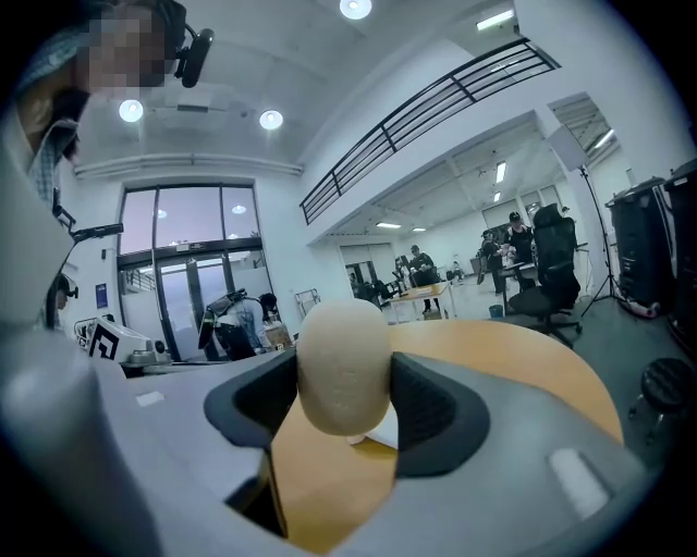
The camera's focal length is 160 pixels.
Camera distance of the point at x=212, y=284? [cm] It's roughly 277.8 centimetres from the lens.
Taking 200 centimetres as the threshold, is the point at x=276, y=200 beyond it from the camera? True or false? true
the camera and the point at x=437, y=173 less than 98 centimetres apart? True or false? false
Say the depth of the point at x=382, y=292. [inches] About 189.6 inches from the camera.
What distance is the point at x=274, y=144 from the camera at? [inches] 119.1 inches, roughly.
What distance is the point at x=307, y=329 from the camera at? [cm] 8.9 centimetres from the camera.
